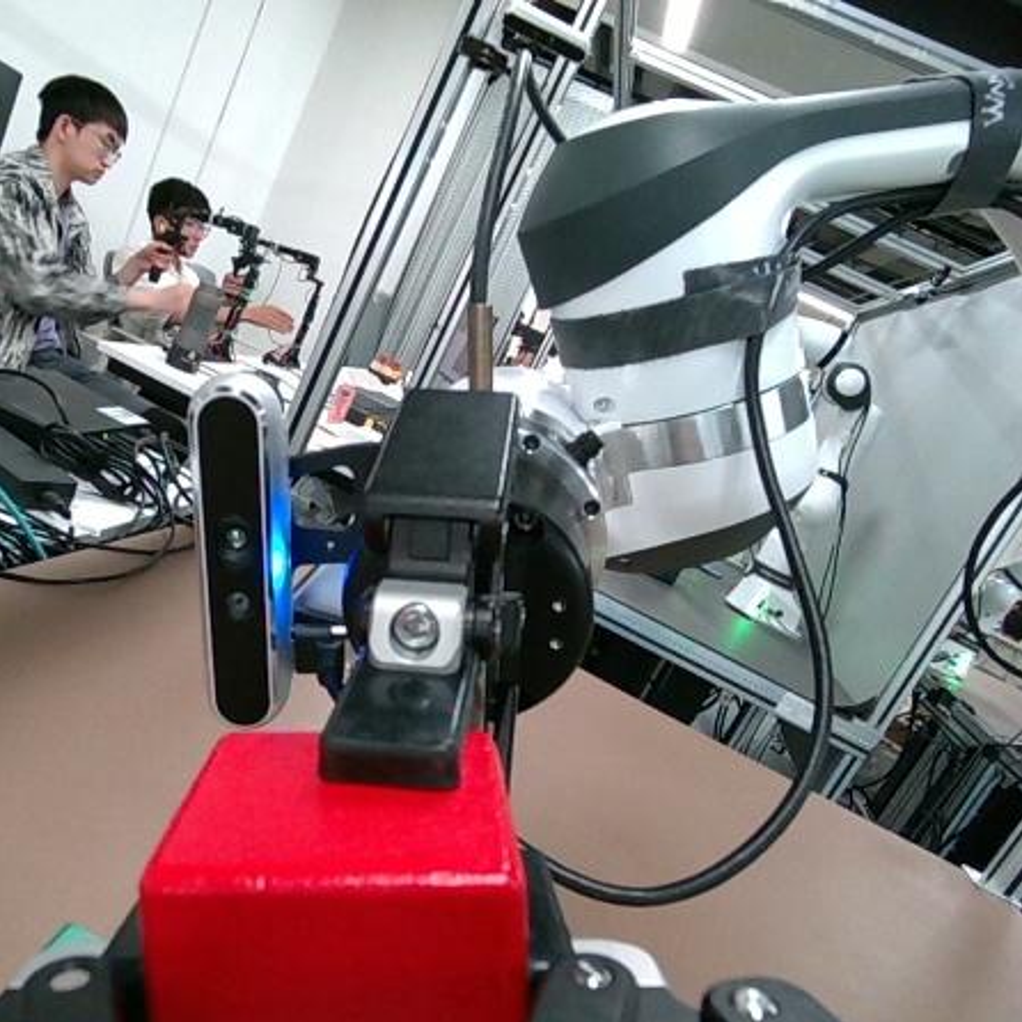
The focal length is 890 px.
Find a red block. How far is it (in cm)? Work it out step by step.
Position in the image: (337, 926)
Endpoints: (140, 916), (525, 916)
Span in the image = 525 - 140 = 385 px
Real span ≈ 4.9 cm
Depth = focal length * real span / span in the image = 890 * 4.9 / 385 = 11.3 cm
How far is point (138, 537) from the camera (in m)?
1.056
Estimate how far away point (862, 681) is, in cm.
215.1
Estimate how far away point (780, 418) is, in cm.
35.0
